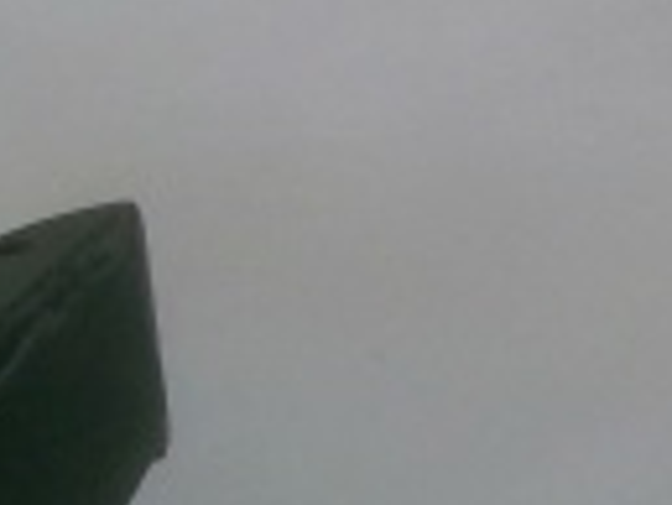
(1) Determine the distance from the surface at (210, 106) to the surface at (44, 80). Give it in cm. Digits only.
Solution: 4.3
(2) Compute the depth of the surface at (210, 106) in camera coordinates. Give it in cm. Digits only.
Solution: 28.2
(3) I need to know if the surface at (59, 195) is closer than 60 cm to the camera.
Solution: yes
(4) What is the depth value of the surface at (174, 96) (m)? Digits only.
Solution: 0.286
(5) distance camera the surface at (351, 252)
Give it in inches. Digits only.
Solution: 9.3
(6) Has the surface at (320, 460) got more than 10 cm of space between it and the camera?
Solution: yes
